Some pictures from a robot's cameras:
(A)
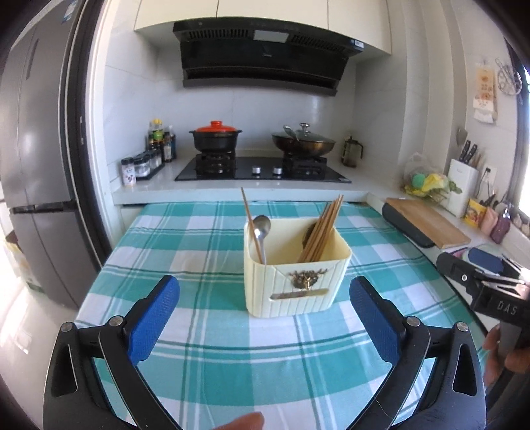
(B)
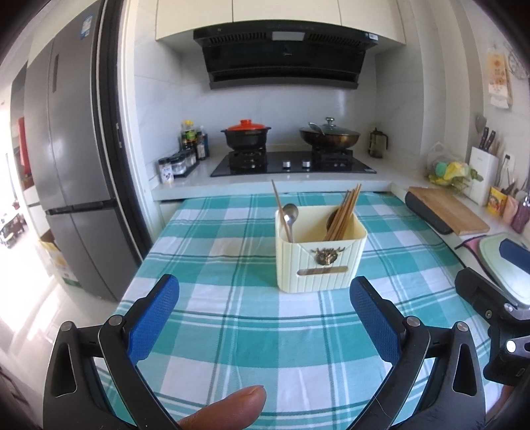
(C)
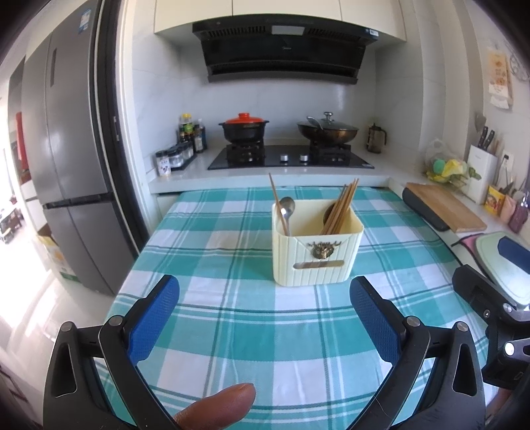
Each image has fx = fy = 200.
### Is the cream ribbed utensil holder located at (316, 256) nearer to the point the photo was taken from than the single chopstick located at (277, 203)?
Yep

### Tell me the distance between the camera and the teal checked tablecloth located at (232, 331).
12.0 inches

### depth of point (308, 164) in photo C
33.5 inches

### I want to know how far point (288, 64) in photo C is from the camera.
34.8 inches

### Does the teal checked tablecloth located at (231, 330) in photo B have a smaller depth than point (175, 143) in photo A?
Yep

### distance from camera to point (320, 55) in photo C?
32.0 inches

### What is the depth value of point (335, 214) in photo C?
16.0 inches

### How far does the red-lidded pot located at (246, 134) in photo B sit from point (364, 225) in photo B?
25.4 inches

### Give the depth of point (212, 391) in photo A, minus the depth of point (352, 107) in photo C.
-35.4 inches

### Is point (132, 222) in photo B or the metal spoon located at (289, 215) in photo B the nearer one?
The metal spoon located at (289, 215) in photo B

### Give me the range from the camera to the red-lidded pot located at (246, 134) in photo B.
34.8 inches

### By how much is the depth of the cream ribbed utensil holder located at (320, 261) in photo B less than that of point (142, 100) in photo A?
17.7 inches

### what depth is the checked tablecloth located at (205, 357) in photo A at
9.7 inches

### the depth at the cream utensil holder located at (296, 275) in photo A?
10.9 inches

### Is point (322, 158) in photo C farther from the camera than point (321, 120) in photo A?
Nope

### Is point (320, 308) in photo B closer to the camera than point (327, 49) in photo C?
Yep

